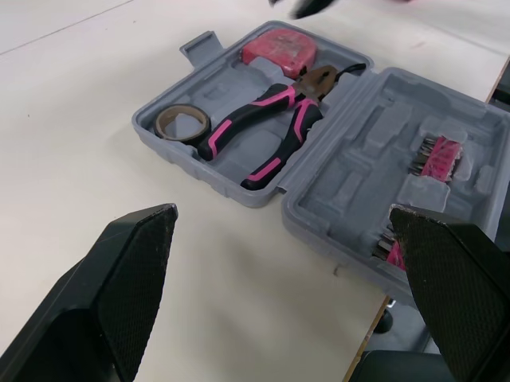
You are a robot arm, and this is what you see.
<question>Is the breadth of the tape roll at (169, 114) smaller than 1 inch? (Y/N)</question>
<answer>N</answer>
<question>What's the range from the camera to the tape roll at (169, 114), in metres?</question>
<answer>about 0.246 metres</answer>
